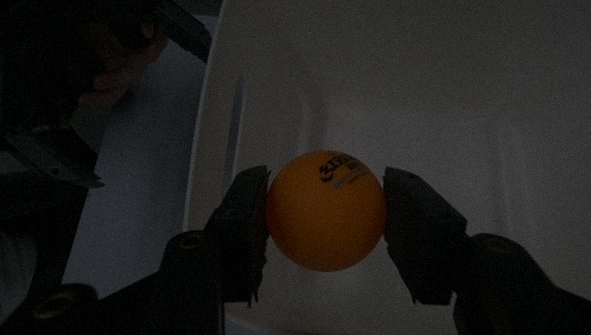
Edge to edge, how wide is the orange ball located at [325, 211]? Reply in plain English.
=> Close to 3.2 cm.
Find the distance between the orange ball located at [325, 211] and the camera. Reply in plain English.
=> Its depth is about 7.3 cm.
